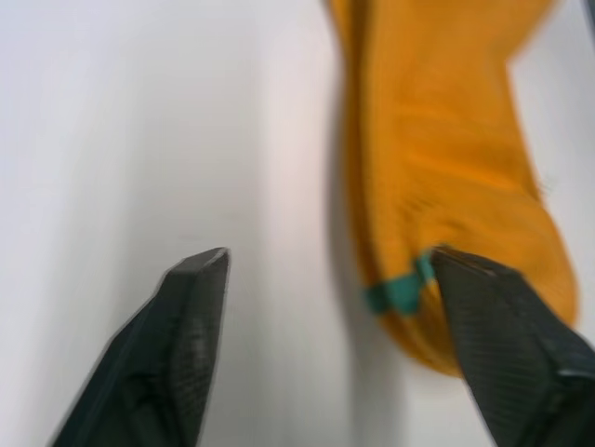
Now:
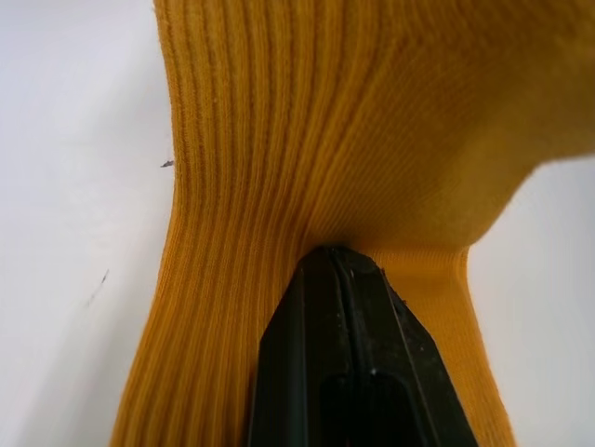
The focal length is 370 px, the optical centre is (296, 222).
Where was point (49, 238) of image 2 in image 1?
[201, 44]
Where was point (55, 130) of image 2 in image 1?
out of view
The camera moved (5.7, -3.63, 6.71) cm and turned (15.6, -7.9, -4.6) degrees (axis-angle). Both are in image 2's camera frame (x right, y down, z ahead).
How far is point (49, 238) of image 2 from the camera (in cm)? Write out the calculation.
Match in image 1: (201, 44)
Lens distortion: small
With the camera's turn undone = (201, 44) rotated by (-15.6, 7.9, 4.6) degrees = (269, 154)
Shift in x = 269 - 49 = 220 px
Pixels from centre = 269 - 296 = -27 px
Depth = (focal length * move right - pixels from centre * move ahead) / shift = (370 * 5.7 - (-27) * 6.71) / 220 = (2109 - (-181.17)) / 220 = 2290.17 / 220 = 10.4 cm
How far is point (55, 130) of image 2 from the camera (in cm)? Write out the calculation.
Match in image 1: out of view, so can't triangulate
Depth: about 12.8 cm
